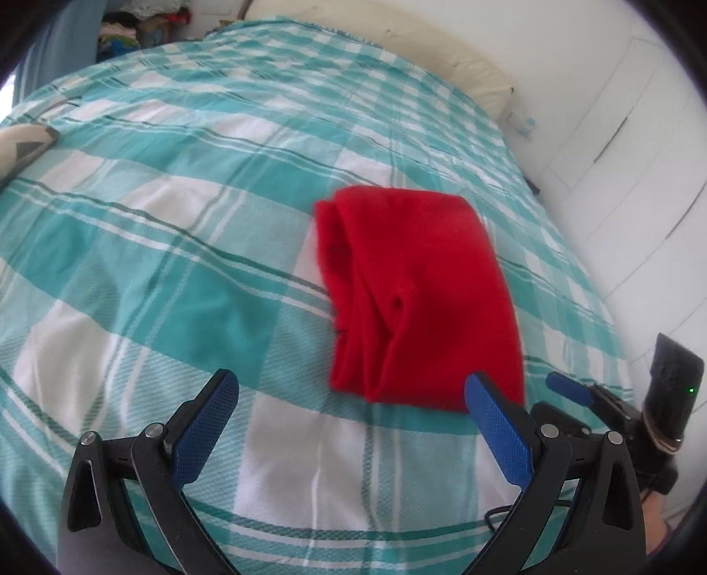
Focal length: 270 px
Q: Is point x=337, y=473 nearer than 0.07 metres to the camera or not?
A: No
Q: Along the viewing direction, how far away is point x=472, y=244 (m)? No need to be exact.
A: Around 0.27 metres
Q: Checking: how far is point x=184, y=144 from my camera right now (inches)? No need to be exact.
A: Around 9 inches
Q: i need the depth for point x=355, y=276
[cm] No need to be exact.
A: Around 21 centimetres
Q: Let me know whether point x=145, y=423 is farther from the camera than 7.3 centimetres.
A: Yes
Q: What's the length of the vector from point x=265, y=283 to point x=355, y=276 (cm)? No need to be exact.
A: Around 7 centimetres
